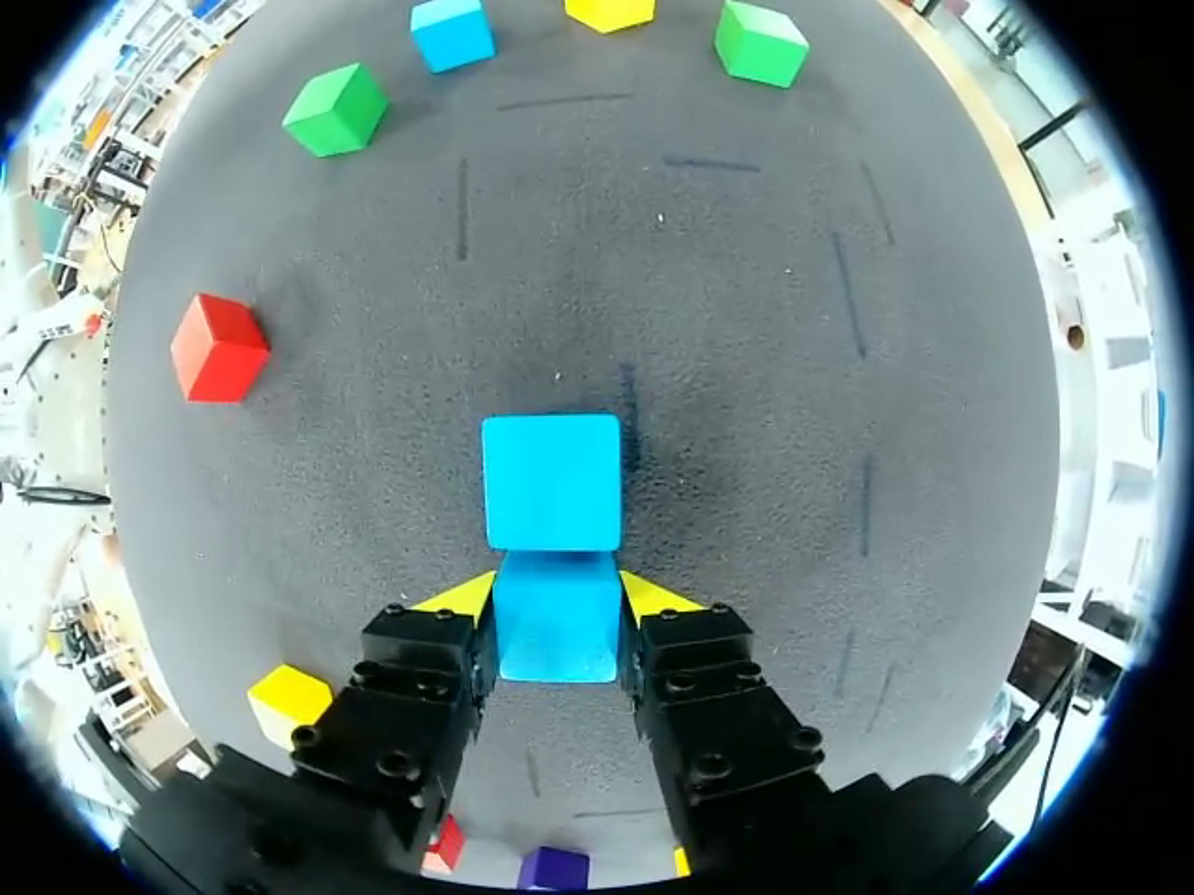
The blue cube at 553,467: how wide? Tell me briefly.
Maybe 30 millimetres.

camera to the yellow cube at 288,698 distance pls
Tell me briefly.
Estimated at 104 millimetres.

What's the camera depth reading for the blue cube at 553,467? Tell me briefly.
Roughly 83 millimetres.

